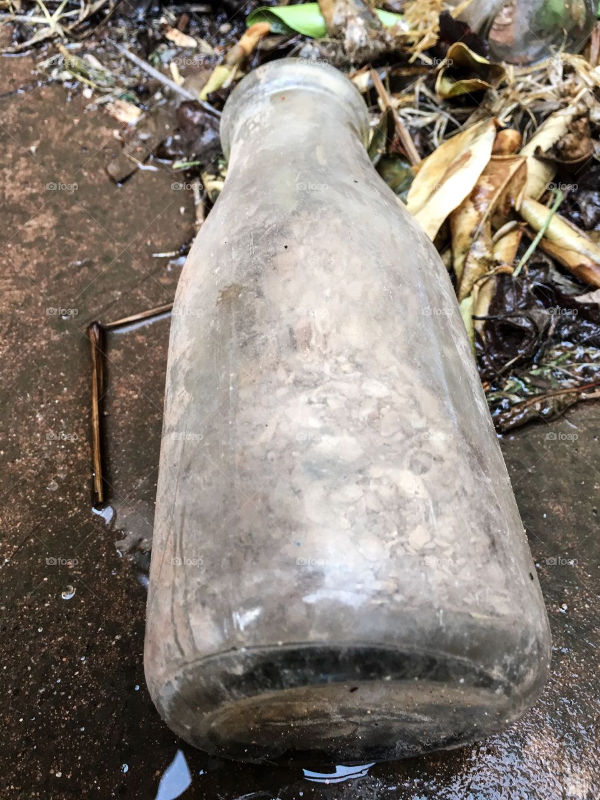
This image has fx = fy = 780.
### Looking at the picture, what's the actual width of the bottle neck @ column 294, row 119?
4.8 centimetres

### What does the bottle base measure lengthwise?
8.7 centimetres

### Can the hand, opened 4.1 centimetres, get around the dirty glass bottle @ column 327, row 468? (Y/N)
N

